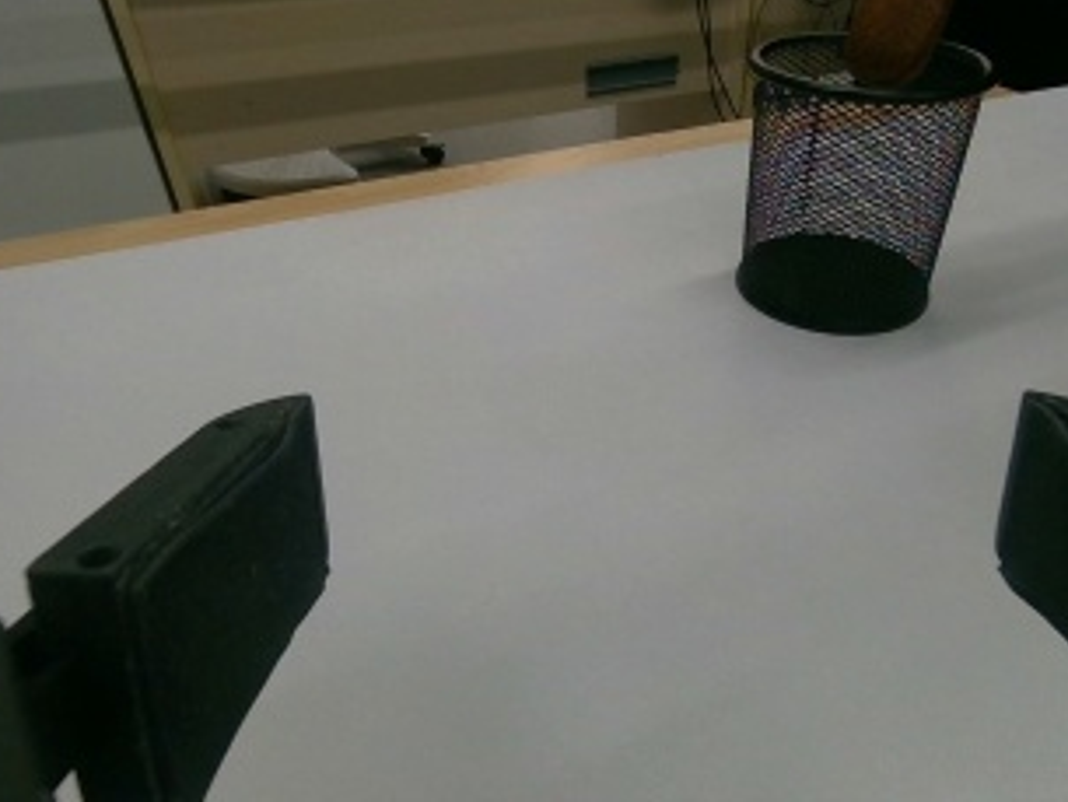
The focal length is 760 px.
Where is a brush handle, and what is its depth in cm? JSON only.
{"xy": [905, 5], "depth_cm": 26.5}
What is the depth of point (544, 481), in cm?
24.0
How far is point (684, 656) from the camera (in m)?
0.19
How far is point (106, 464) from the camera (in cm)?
24.8
